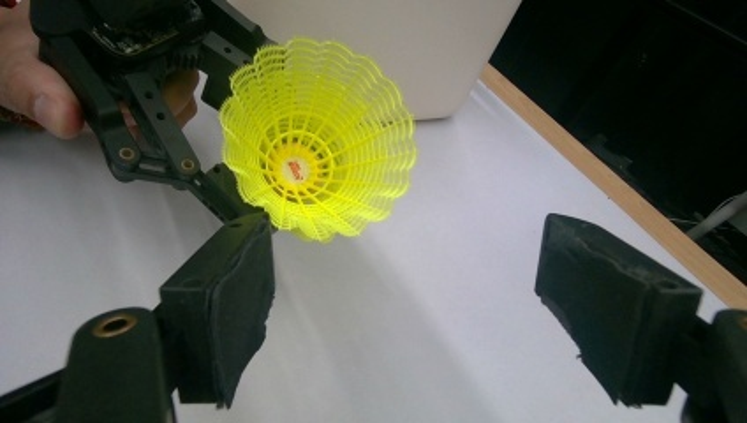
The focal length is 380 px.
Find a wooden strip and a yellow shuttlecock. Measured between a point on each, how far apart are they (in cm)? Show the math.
Wooden strip: at (730, 289), depth ≈ 38.5 cm
Yellow shuttlecock: at (318, 124), depth ≈ 16.5 cm
Offset across the image ≈ 40.2 cm
Depth offset = 38.5 - 16.5 = 22.0 cm
Straight-line distance = √(offset across the image² + depth offset²) = √(40.2² + 22.0²) = 45.8 cm
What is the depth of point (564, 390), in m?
0.238
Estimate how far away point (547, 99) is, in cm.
145.5
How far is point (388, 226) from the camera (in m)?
0.285
